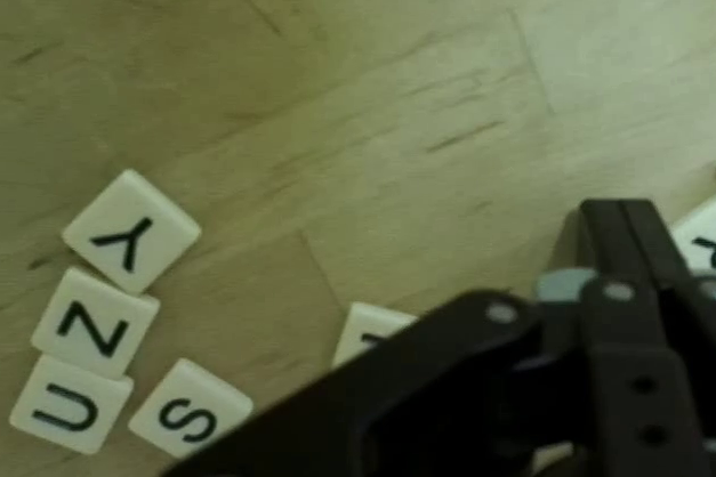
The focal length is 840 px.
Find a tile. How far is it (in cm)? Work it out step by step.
Position in the image: (133, 229)
Edges: (96, 268), (167, 197)
Size in the image = √((167 − 96)² + (268 − 197)²) = 100 px
Real size ≈ 2.0 cm
Distance from the camera = focal length × real size / size in the image = 840 × 2.0 / 100 = 16.8 cm
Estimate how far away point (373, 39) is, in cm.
15.9
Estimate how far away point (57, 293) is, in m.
0.162
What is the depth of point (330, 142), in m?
0.164
